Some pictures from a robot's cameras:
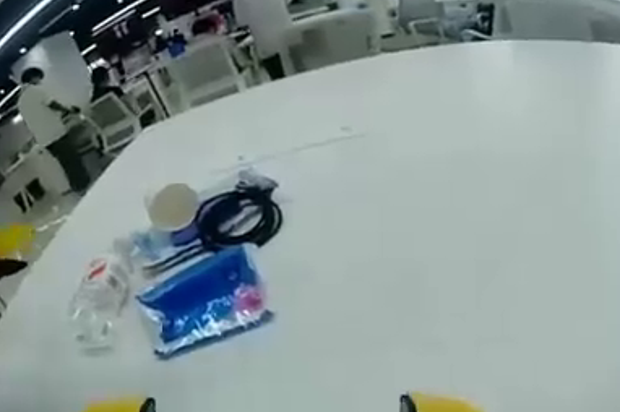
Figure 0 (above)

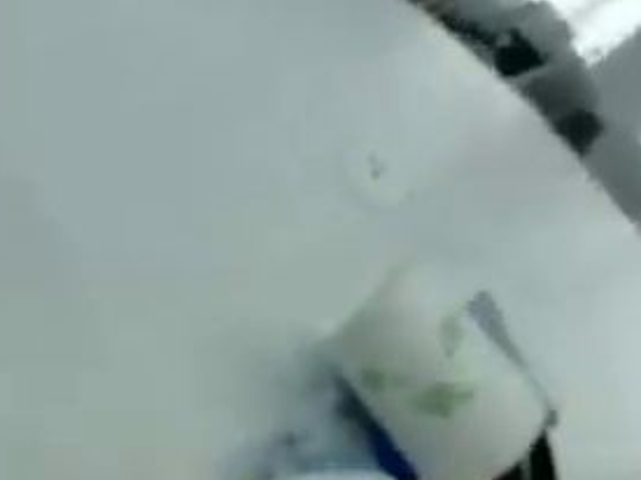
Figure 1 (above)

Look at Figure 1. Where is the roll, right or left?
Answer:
right
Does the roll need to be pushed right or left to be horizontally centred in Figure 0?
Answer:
right
